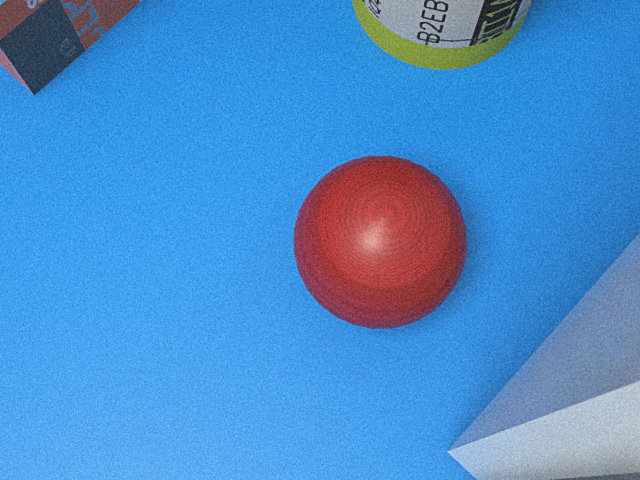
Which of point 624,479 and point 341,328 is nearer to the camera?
point 624,479

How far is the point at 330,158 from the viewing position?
284 mm

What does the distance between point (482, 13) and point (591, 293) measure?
3.59 inches

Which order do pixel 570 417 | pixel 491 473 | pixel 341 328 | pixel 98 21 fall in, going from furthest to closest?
pixel 98 21
pixel 341 328
pixel 491 473
pixel 570 417

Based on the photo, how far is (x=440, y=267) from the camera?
230mm

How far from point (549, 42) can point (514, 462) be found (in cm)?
16.3

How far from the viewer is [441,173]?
28.2 cm

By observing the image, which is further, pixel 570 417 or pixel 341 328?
pixel 341 328

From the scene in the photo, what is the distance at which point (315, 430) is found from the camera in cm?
25.8

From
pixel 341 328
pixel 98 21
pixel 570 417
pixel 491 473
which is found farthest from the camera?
pixel 98 21

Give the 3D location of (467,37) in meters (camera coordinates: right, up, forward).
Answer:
(0.047, 0.065, 0.273)

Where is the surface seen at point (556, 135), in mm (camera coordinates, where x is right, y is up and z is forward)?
(80, 35, 286)

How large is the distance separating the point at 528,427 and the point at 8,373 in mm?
171

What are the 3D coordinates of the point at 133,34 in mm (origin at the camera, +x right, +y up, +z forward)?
(-65, 72, 297)

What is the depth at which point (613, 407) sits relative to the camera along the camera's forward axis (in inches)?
4.55

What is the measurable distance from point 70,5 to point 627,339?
0.209 m

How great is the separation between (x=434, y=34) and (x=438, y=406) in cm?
11.7

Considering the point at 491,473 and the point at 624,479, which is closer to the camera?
the point at 624,479

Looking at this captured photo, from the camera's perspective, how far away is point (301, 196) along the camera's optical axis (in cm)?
28.0

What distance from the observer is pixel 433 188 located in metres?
0.233

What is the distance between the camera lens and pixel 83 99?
0.951ft

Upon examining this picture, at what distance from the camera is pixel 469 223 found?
27.7 cm

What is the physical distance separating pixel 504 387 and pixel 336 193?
0.263ft
